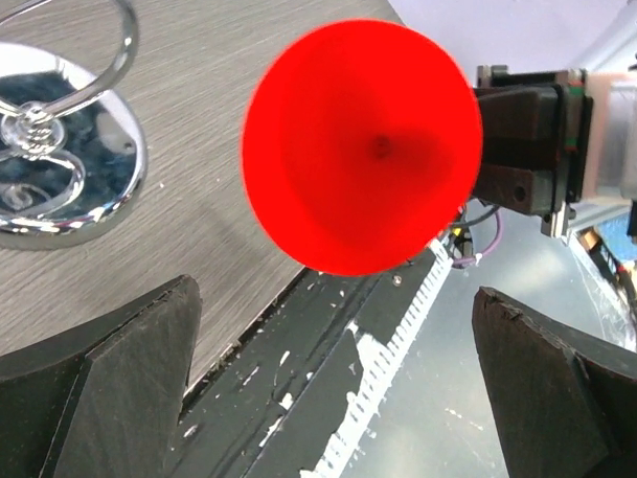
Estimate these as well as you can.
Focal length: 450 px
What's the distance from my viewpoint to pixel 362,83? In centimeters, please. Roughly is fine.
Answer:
15 cm
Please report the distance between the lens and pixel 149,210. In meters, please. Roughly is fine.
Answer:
0.35 m
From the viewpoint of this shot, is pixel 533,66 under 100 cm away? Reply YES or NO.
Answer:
YES
